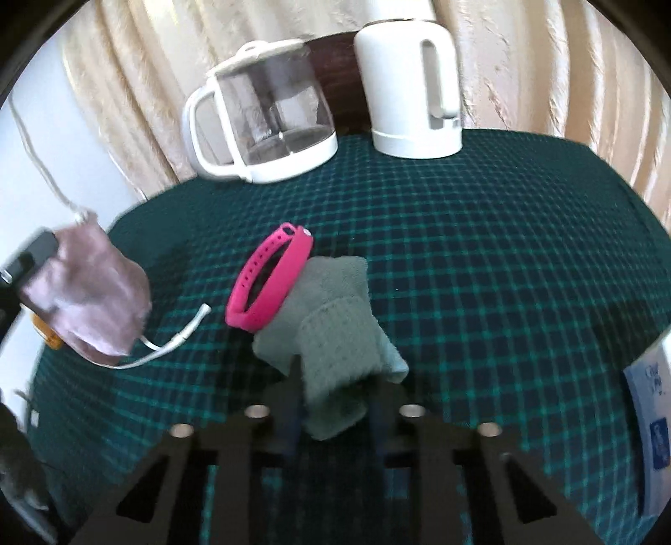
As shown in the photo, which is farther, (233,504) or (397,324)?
(397,324)

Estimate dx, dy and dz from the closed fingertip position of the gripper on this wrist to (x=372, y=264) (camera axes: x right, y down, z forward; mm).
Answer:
(25, -59, 60)

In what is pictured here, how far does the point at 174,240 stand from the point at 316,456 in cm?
32.1

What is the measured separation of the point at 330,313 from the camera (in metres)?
0.115

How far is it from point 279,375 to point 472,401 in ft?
0.373

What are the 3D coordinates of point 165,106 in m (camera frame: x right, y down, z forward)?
(-0.406, -0.449, 0.391)

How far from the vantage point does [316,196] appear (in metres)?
0.266

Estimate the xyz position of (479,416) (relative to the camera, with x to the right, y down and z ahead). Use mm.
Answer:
(75, 63, 110)

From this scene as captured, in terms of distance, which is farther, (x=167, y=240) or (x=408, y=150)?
(x=167, y=240)

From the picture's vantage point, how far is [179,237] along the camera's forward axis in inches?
11.73

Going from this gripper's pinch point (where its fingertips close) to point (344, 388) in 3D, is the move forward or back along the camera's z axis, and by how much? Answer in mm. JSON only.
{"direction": "back", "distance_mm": 29}

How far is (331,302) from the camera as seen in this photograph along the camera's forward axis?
119 mm

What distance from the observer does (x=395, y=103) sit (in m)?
0.236

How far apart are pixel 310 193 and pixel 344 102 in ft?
1.185

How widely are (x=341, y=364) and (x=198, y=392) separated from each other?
0.119 meters

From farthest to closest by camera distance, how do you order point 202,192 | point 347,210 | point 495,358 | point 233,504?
point 202,192 > point 347,210 > point 495,358 > point 233,504

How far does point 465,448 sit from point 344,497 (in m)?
0.077

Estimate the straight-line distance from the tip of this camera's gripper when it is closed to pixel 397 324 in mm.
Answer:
48

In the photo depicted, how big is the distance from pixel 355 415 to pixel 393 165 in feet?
0.895

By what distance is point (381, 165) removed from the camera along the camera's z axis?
0.280 m

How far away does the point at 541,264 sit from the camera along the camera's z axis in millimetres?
153

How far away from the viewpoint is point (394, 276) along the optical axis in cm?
17.8

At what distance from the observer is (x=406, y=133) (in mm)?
260

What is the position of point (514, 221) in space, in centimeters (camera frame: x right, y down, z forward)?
(15.8, -6.6, 18.5)

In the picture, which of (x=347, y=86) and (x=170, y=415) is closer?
(x=170, y=415)

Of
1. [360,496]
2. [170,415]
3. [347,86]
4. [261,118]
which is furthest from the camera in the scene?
[347,86]

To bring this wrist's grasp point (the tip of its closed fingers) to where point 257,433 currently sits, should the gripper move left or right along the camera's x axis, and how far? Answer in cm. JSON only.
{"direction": "left", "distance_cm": 2.6}
